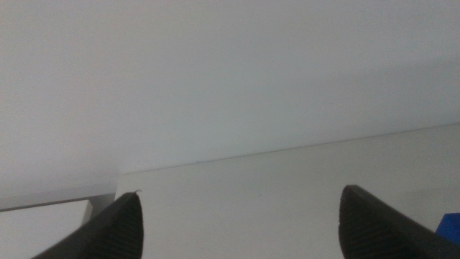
Input: How far away along the pointing direction is the blue cube near x=452, y=223 from the gripper fingertips, in m? Format: JSON
Output: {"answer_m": 0.217}
Input: Teleop check: in the wrist view, should I jog up or down to line up with the blue cube near x=452, y=223, and how far, in m? Format: JSON Use signs: + is down.
Output: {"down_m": 0.167}
Input: How far left/right must the TCP travel to sit in line with the blue cube near x=452, y=223, in m? Format: JSON Use signs: + is right.
Output: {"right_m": 0.257}
